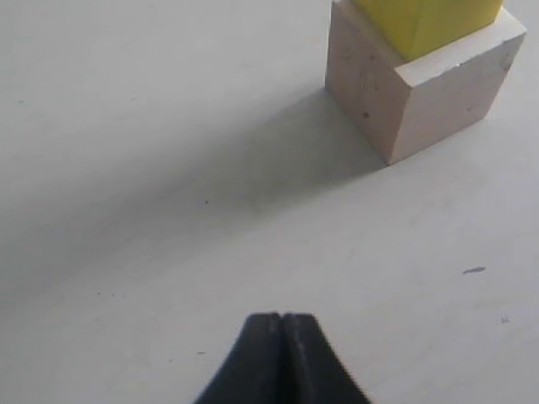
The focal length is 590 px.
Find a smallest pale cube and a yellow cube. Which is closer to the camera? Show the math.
Smallest pale cube: pixel (407, 106), depth ≈ 32.9 cm
Yellow cube: pixel (422, 4), depth ≈ 28.9 cm
Compare the depths: 28.9 < 32.9
Closer to the camera: yellow cube
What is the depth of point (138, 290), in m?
0.342
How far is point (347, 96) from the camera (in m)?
0.389
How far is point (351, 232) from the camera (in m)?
0.359
